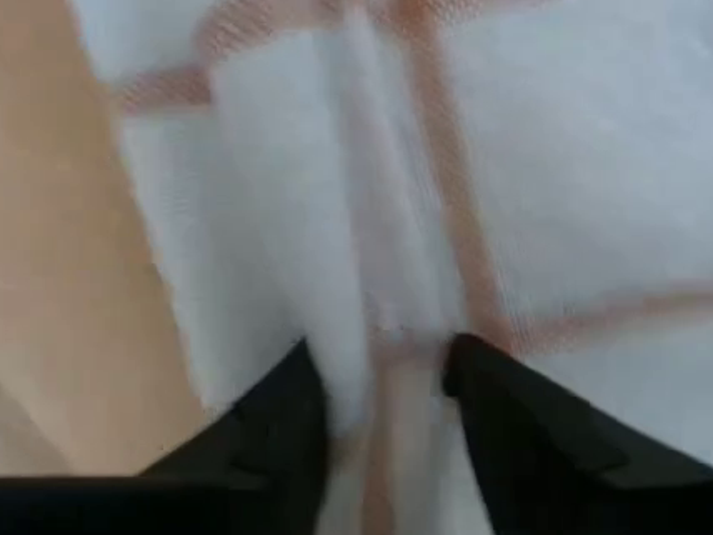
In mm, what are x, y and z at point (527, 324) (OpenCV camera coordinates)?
(35, 12, 110)

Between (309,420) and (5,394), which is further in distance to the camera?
(5,394)

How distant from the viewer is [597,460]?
0.199 feet

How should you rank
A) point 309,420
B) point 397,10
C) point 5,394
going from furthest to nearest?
point 5,394
point 397,10
point 309,420

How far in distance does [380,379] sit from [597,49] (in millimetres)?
74

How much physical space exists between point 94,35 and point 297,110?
1.65 inches

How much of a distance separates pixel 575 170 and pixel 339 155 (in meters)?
0.045

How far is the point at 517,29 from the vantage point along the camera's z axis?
9.8cm

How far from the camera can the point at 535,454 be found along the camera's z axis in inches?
2.81

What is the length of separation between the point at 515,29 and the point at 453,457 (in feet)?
0.286

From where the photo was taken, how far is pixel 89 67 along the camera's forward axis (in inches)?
4.11

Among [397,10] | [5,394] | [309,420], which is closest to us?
[309,420]

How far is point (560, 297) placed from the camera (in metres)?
0.108

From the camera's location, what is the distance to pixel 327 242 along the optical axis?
0.105 meters

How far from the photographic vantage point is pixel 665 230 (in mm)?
104

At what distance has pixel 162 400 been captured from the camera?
0.395ft

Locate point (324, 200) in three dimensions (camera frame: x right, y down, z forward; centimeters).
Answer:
(-0.6, -1.3, 10.3)

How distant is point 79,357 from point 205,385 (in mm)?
30

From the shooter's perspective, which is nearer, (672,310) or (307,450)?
(307,450)

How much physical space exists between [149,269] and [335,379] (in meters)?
0.046

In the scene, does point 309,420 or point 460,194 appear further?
point 460,194

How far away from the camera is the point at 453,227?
0.350ft

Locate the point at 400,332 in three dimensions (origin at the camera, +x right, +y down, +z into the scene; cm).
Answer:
(0.9, 1.3, 10.9)
